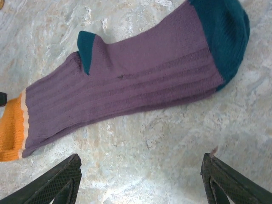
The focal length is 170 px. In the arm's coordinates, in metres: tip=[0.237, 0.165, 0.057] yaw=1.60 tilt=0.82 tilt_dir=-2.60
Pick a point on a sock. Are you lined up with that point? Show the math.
Sock: at (127, 80)
Spot straight below the gripper: (168, 156)
Offset right in the picture ≈ -0.034 m
Offset up in the picture ≈ 0.068 m
Picture right, in the arm's axes = (cos(yaw), sin(yaw)) = (cos(1.60), sin(1.60)) = (-0.029, 1.000)
Picture up, in the arm's axes = (-sin(yaw), cos(yaw)) = (-1.000, -0.029)
Move = offset right * picture right + offset up * picture up = -0.034 * (-0.029, 1.000) + 0.068 * (-1.000, -0.029) = (-0.067, -0.036) m
Target = tip + move = (0.237, 0.165) + (-0.067, -0.036) = (0.170, 0.129) m
Length of the move = sqrt((-0.067)^2 + (-0.036)^2) = 0.076 m
Lined up (within 0.02 m)? 0.076 >= 0.02, so no
